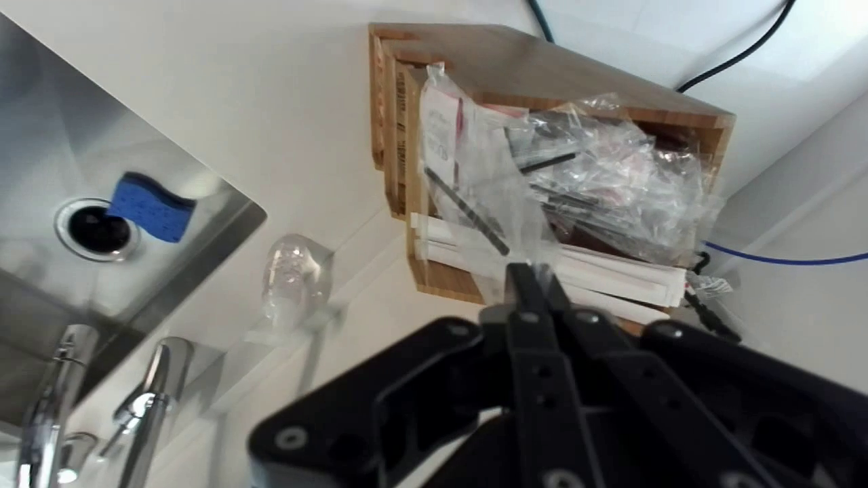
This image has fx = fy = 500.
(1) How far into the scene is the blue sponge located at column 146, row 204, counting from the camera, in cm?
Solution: The camera is 79.0 centimetres from the blue sponge located at column 146, row 204.
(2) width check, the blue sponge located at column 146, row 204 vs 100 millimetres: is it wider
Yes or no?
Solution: no
